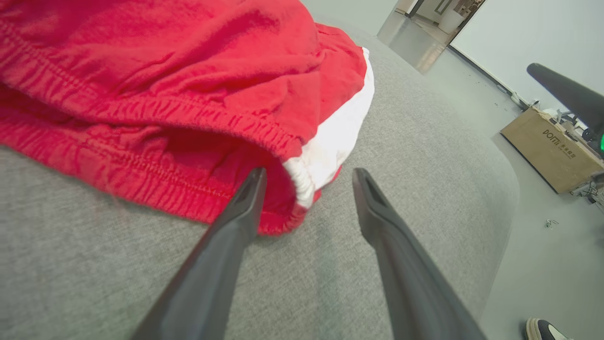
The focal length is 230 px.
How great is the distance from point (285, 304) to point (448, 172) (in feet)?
0.77

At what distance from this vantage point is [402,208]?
0.586 feet

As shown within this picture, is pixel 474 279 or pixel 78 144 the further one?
pixel 474 279

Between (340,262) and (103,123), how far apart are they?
131mm

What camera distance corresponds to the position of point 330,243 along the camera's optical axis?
13.0 centimetres

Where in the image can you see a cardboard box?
[551, 151]

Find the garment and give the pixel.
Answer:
(302,184)

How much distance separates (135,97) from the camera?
0.333ft

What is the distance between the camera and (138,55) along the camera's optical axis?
107mm

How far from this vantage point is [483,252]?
207 mm

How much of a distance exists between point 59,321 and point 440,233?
225 mm

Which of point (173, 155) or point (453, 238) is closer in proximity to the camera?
point (173, 155)

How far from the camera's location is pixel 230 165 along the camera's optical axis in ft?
0.39

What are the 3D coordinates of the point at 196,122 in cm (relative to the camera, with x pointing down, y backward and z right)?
(-1.7, -9.6, -4.4)

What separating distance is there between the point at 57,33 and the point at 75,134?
46 millimetres

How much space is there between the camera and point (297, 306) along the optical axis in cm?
10.5

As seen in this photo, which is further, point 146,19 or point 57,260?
point 146,19

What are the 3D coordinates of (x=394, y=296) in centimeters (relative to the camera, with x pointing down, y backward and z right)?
(3.9, -6.5, 2.7)

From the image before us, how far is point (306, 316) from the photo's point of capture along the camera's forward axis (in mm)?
104
